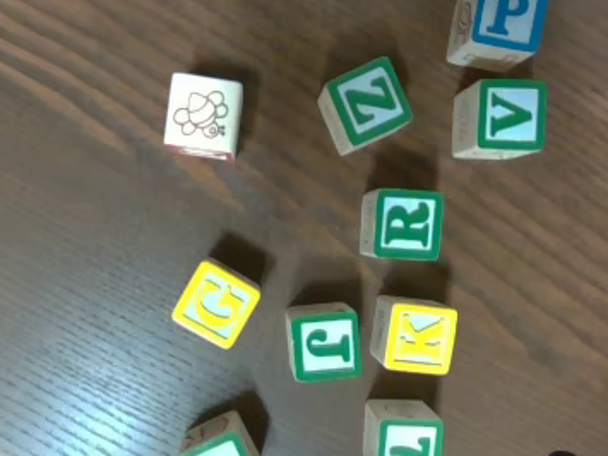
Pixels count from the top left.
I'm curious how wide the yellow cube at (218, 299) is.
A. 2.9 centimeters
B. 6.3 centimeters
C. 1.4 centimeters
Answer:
A
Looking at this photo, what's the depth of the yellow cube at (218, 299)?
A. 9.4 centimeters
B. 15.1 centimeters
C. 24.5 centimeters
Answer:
C
